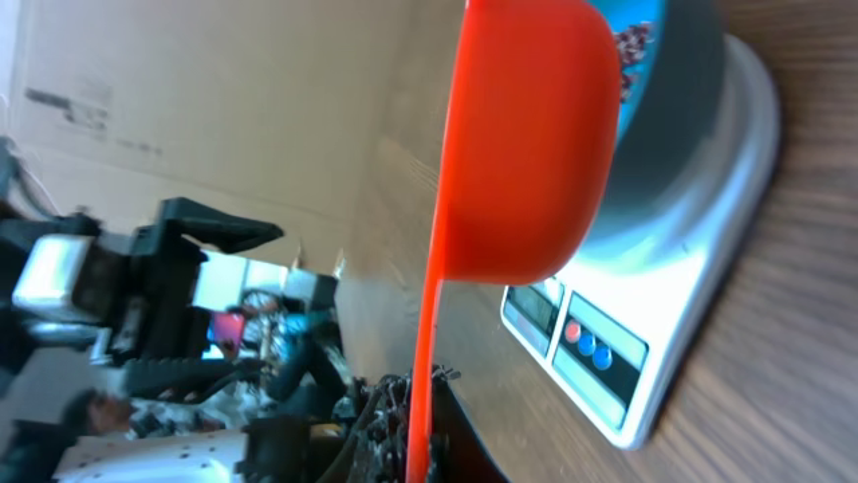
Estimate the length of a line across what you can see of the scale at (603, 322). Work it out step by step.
Physical size: about 18.3 cm
Edge pixels: (559, 384), (778, 116)
Apparent size = sqrt((778 - 559)^2 + (384 - 116)^2) = 346 px
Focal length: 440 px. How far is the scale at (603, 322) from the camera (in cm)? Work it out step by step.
Depth = focal length * physical size / apparent size = 440 * 18.3 / 346 = 23.3 cm
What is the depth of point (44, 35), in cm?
75.9
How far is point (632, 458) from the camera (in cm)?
23.5
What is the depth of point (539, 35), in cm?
9.2
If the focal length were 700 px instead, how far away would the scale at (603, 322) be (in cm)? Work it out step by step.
Depth = focal length * physical size / apparent size = 700 * 18.3 / 346 = 37.0 cm
